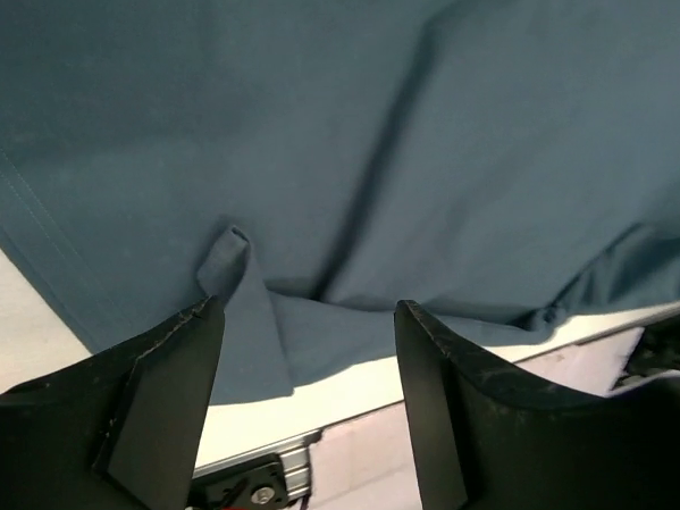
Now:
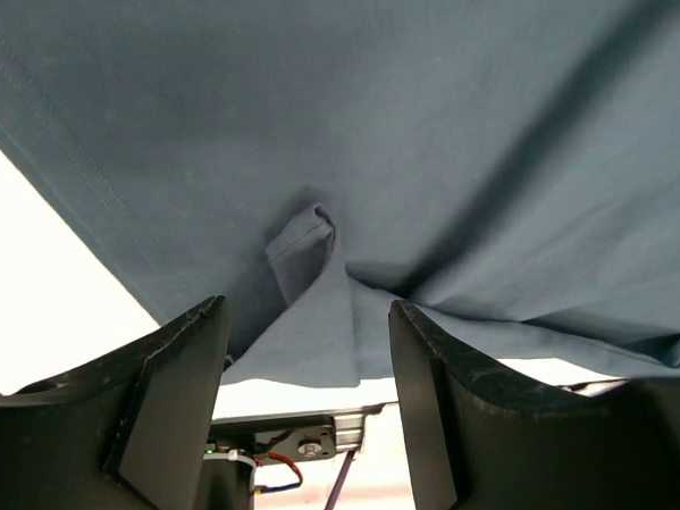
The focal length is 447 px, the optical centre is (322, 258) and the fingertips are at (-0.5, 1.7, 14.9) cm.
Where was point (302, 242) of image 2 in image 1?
[225, 259]
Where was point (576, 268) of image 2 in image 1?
[436, 260]
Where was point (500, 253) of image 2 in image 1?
[376, 254]
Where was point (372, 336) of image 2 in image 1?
[296, 342]
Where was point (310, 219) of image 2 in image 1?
[229, 238]
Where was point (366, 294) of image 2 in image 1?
[284, 302]
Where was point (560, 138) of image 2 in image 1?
[392, 159]
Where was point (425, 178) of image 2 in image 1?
[309, 201]
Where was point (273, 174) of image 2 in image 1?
[195, 209]
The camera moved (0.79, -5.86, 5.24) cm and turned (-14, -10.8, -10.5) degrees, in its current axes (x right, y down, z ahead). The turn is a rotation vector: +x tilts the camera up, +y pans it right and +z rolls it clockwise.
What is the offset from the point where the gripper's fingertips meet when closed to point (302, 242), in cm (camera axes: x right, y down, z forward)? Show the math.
In image 1: (225, 259)
Lens distortion: small
With the camera's turn undone = (225, 259) rotated by (14, 10.8, 10.5) degrees = (321, 139)
Shift in y = 139 - 242 = -103 px
Pixels from centre = 139 - 258 = -119 px
Depth = (focal length * move down - pixels from centre * move ahead) / shift = (447 * (-5.86) - (-119) * 5.24) / (-103) = (-2619.42 - (-623.56)) / (-103) = -1995.86 / (-103) = 19.4 cm
Right of the camera = (x - centre x) * depth / focal length = (302 - 322) * 19.4 / 447 = -0.9 cm
Down from the camera = (y - centre y) * depth / focal length = (242 - 258) * 19.4 / 447 = -0.7 cm
Offset = (right, down, depth) - fingertips = (-0.9, -0.7, 19.4) - (-0.5, 1.7, 14.9) = (-0.4, -2.4, 4.5) cm
Between the fingers? no
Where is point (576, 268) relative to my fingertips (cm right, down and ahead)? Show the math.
In image 1: (436, 260)
Lens distortion: small
With the camera's turn undone = (436, 260) rotated by (14, 10.8, 10.5) degrees = (544, 177)
Shift in y = 177 - 268 = -91 px
Pixels from centre = 177 - 258 = -81 px
Depth = (focal length * move down - pixels from centre * move ahead) / shift = (447 * (-5.86) - (-81) * 5.24) / (-91) = (-2619.42 - (-424.44)) / (-91) = -2194.98 / (-91) = 24.1 cm
Right of the camera: about 13.8 cm
Down from the camera: about 0.5 cm
Offset = (right, down, depth) - fingertips = (13.8, 0.5, 24.1) - (-0.5, 1.7, 14.9) = (14.3, -1.2, 9.2) cm
Between the fingers? no
